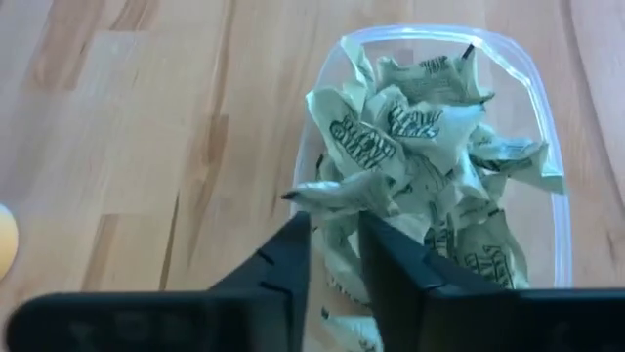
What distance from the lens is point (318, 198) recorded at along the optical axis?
0.11 m

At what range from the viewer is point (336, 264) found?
0.12 meters

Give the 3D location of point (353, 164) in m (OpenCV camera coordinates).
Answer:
(0.017, -0.004, 0.124)

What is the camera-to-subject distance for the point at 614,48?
0.18m

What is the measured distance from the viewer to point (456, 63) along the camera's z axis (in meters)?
0.13

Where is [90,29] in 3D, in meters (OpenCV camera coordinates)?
(-0.157, -0.104, 0.225)

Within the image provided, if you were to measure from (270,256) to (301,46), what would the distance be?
0.17m

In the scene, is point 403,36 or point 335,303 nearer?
point 335,303

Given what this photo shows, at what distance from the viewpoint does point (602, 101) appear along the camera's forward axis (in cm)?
17.1

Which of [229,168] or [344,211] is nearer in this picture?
[344,211]

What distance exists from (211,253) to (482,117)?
0.14 metres

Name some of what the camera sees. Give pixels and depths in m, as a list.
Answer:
- crumpled sachet [336,194]: 0.113 m
- tub [547,127]: 0.170 m

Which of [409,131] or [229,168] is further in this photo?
[229,168]

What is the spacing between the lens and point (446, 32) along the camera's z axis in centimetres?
19.5

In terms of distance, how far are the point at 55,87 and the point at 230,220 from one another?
15.9 centimetres

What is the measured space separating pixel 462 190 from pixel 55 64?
10.52 inches

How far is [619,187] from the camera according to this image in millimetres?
157

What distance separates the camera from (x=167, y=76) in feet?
0.67
